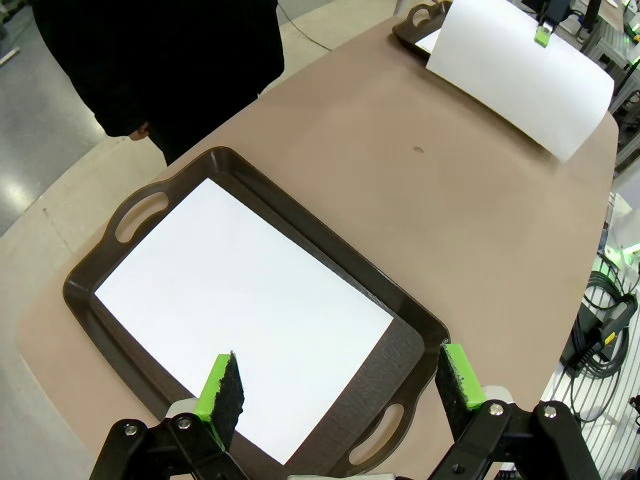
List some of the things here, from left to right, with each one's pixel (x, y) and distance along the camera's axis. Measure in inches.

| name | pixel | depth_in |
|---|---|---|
| dark brown tray | [405, 359] | 15.7 |
| dark brown tray | [411, 30] | 25.6 |

